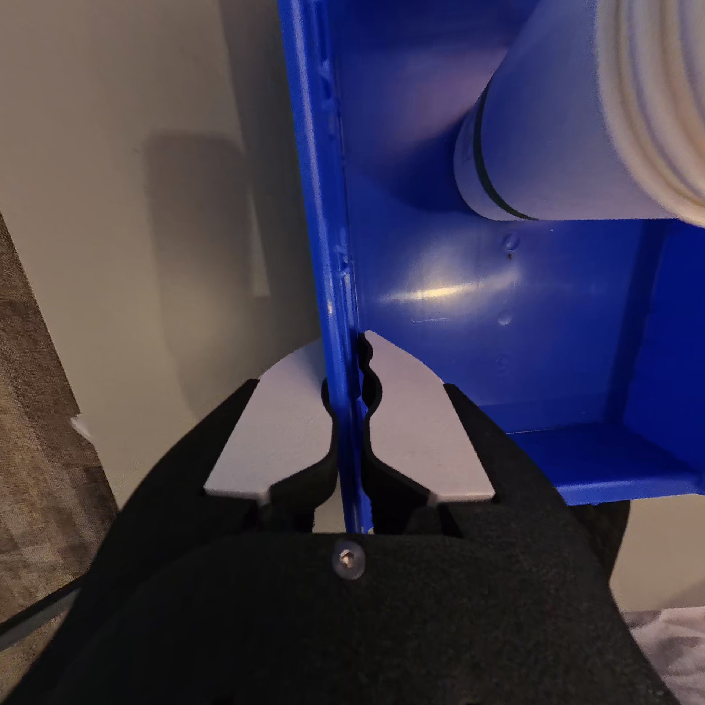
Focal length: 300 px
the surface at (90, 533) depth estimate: 114.5 cm
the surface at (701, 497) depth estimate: 24.1 cm
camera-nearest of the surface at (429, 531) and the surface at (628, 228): the surface at (429, 531)
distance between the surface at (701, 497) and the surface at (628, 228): 24.0 cm
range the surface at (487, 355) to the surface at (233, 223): 16.9 cm
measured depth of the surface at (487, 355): 18.8 cm
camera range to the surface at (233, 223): 16.2 cm
